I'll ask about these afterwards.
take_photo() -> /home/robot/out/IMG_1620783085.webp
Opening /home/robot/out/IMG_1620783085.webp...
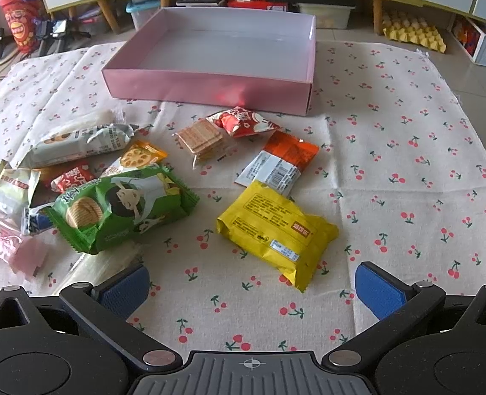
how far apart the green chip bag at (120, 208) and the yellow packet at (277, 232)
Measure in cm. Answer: 12.0 centimeters
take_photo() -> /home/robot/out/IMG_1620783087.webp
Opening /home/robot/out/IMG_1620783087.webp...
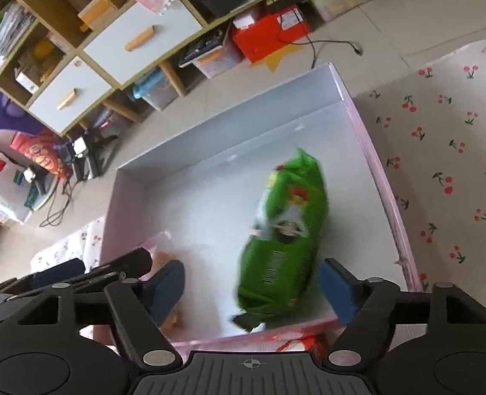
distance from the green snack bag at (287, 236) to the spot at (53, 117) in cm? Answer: 124.1 centimeters
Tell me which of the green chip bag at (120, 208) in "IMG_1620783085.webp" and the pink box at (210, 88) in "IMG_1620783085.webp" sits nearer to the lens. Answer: the green chip bag
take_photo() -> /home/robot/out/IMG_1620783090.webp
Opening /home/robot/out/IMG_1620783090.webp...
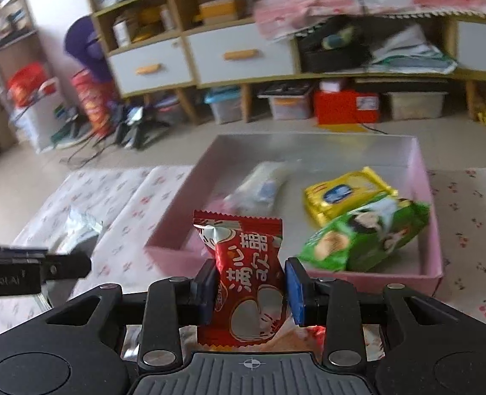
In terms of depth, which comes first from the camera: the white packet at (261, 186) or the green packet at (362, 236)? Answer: the green packet
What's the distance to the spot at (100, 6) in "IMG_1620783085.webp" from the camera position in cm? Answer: 105.7 centimeters
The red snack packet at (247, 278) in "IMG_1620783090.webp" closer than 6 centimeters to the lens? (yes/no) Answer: no
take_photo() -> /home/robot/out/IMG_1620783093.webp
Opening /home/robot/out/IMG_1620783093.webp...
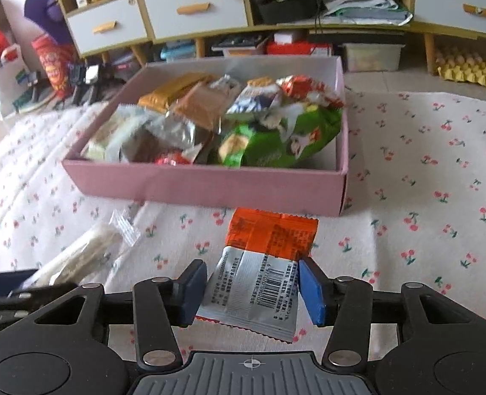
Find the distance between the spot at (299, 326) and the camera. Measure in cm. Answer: 18.3 centimeters
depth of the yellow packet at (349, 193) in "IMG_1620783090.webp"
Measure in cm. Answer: 30.8 centimeters
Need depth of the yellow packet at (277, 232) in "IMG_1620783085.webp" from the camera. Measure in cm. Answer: 24.3 centimeters
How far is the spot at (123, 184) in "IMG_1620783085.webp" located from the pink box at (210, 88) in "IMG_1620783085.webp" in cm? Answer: 16.0 centimeters
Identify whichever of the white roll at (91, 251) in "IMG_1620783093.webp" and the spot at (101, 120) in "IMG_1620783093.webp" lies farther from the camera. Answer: the spot at (101, 120) in "IMG_1620783093.webp"
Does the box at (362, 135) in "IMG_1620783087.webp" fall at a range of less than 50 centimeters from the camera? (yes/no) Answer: yes
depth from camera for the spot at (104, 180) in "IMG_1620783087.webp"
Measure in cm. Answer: 116.5 centimeters
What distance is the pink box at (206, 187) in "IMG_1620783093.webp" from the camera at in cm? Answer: 24.3 centimeters
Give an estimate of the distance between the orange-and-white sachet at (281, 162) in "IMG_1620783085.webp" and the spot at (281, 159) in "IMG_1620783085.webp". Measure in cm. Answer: 0.3 centimeters
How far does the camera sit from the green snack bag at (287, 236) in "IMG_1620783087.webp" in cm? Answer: 18.4 centimeters
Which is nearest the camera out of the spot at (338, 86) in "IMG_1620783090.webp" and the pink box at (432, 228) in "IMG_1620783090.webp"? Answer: the pink box at (432, 228) in "IMG_1620783090.webp"
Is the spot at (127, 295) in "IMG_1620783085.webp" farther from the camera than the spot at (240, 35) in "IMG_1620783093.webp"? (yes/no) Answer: no
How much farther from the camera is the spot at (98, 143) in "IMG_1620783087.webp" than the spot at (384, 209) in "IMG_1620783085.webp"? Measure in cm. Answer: 94.1 centimeters
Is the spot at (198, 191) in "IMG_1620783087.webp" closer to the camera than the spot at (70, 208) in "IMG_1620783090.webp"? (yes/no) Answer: yes
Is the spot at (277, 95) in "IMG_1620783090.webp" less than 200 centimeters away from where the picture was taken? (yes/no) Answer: yes
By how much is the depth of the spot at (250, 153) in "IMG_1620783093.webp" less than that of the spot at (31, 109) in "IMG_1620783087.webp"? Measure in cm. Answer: 79.2 centimeters
